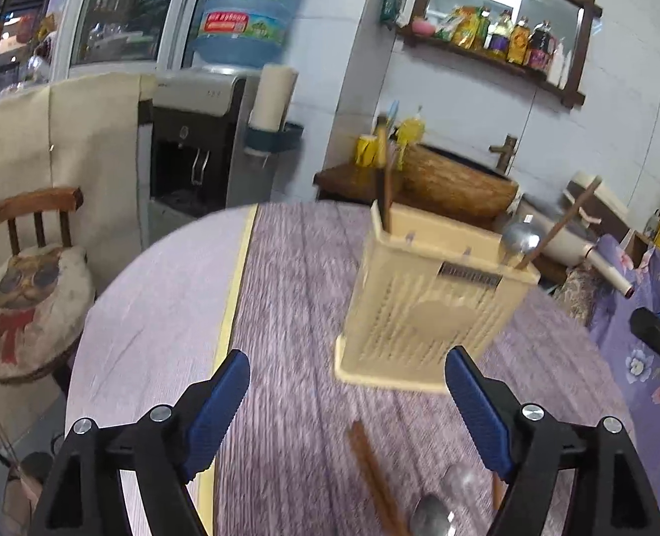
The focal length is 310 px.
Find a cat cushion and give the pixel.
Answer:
(28, 295)

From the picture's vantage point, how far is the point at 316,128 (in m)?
0.854

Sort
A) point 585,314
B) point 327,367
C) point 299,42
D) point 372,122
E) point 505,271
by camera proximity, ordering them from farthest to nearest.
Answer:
point 372,122
point 299,42
point 585,314
point 327,367
point 505,271

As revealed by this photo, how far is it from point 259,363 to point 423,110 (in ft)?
3.708

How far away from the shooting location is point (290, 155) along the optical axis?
0.922m

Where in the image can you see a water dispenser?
(207, 135)

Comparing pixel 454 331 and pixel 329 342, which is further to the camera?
pixel 329 342

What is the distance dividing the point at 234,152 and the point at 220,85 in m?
0.181

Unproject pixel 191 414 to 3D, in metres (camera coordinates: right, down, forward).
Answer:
(-0.039, 0.040, 0.071)

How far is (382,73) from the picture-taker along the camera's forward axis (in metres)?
0.998

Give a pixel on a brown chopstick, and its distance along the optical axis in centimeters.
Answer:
[561, 225], 20.5 centimeters

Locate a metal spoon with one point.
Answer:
(521, 237)

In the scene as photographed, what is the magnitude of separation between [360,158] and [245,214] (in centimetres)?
66.5

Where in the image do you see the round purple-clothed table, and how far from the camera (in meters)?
[287,285], 0.385 meters

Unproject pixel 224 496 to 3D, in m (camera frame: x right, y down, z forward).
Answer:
(-0.077, 0.161, 0.163)

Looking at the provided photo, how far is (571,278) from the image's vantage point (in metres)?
0.676

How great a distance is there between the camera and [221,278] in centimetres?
36.6

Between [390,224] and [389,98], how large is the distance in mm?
1055

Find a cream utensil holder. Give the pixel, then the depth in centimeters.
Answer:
(432, 305), 22.2 centimeters

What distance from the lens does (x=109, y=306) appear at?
10.87 inches

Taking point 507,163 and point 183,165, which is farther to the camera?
point 507,163

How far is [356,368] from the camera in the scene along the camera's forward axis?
0.274 metres

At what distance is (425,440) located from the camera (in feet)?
0.768
